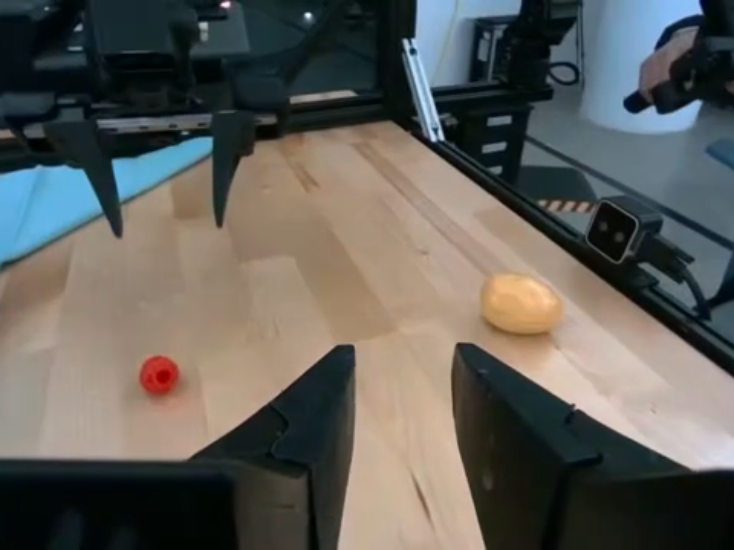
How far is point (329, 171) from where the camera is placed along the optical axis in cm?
59.1

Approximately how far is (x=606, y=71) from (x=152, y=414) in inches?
143.79

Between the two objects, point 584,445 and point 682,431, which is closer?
point 584,445

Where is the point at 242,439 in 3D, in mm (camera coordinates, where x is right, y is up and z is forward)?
(-16, -21, 64)

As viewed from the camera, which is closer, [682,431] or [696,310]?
[682,431]

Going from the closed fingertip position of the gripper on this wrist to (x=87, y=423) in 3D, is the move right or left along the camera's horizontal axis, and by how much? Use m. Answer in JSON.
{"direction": "left", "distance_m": 0.175}

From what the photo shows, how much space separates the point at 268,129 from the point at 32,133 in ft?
0.521

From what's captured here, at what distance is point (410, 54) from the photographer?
2.258 ft

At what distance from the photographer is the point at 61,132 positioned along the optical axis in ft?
1.036

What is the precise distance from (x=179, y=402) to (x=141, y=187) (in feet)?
1.082

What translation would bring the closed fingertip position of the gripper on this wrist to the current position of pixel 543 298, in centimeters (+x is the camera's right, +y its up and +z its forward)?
(11.4, 0.4, 23.5)

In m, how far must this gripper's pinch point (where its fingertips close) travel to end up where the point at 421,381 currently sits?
0.219

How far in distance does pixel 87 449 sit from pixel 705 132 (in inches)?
154.94

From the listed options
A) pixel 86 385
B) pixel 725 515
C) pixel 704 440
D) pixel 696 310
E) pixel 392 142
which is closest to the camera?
pixel 725 515

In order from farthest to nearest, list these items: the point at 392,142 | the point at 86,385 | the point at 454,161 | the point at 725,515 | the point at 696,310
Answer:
the point at 392,142, the point at 454,161, the point at 696,310, the point at 86,385, the point at 725,515

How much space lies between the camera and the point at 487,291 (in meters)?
0.358

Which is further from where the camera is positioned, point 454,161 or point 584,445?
point 454,161

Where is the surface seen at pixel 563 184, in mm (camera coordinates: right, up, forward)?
(1031, 477, 2607)

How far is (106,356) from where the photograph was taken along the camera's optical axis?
33.6 cm

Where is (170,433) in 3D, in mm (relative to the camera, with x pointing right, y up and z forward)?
(-115, -92, 285)

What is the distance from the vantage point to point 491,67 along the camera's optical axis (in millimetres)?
3507

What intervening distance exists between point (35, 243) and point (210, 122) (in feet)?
0.744

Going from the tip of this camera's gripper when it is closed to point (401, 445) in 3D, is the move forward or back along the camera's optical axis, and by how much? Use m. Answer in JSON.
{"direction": "forward", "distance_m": 0.171}

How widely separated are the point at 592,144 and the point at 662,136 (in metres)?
0.528

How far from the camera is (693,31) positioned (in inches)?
17.94

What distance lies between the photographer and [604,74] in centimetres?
323.1

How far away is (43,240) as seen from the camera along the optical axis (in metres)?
0.455
